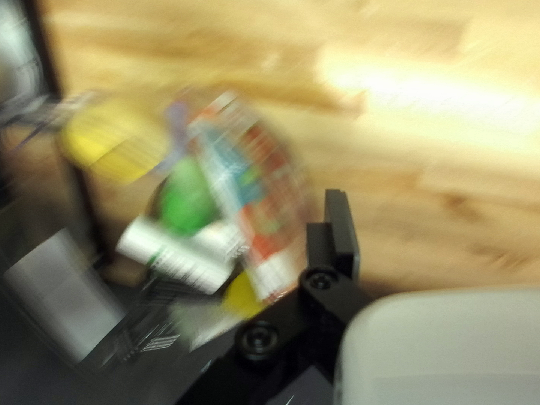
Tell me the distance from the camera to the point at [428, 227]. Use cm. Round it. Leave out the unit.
48
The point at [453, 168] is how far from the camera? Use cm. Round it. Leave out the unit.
43
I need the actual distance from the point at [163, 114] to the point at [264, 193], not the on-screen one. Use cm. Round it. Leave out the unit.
12
